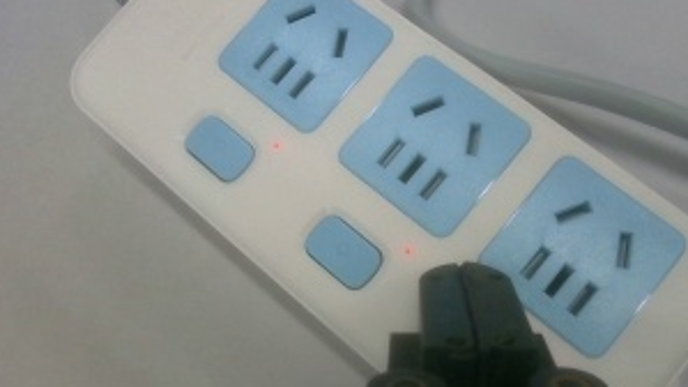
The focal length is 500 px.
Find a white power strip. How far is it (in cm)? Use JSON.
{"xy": [424, 146], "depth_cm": 11.8}
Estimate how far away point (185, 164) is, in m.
0.124
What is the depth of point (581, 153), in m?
0.114
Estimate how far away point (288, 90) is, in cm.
12.4
